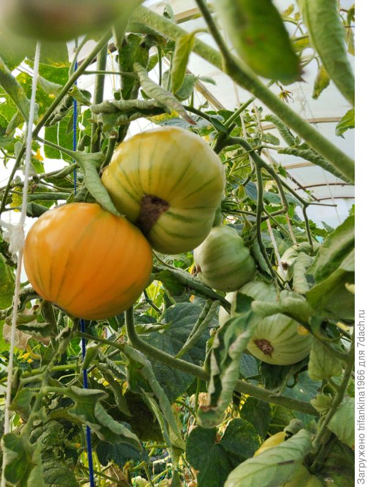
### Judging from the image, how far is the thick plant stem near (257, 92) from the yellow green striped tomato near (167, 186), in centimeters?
~15.8 cm

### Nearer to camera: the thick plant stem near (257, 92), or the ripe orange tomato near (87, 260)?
The thick plant stem

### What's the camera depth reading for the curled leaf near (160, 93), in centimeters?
~55.5 cm

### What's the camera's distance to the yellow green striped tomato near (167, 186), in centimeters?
~61.0 cm

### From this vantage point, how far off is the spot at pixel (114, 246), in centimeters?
~59.1 cm

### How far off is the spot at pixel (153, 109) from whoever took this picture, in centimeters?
~60.0 cm

